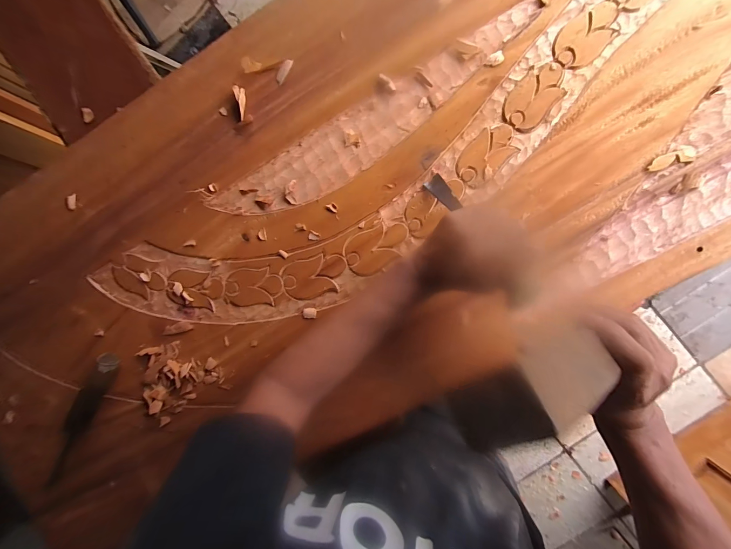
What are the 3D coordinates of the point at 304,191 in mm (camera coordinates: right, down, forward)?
(-87, -118, 441)

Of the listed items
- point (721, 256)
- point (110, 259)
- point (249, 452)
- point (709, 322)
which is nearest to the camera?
point (249, 452)

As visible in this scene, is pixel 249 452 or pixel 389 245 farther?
pixel 389 245

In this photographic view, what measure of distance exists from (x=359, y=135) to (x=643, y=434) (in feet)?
1.53

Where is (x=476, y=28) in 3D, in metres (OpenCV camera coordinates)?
(0.142, -0.315, 0.398)

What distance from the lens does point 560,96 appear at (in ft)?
1.29

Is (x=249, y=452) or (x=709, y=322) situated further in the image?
(x=709, y=322)

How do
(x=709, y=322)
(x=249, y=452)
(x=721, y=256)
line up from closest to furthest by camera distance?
(x=249, y=452)
(x=721, y=256)
(x=709, y=322)

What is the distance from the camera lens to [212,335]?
467mm

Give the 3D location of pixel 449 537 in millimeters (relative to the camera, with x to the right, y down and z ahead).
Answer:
(76, 239, 283)

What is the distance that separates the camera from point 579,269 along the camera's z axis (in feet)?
1.30

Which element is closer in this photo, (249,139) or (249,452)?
(249,452)

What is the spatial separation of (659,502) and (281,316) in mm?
468

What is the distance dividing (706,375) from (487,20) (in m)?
1.57

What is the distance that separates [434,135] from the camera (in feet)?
1.36

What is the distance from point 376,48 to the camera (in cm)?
41.6

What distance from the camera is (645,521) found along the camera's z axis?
320 millimetres

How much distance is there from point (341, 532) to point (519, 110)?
1.618 feet

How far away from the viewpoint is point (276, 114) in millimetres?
441

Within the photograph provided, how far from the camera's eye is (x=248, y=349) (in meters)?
0.46

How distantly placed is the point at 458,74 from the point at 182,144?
1.320 ft

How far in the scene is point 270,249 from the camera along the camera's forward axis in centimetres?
45.2

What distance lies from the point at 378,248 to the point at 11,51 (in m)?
0.68
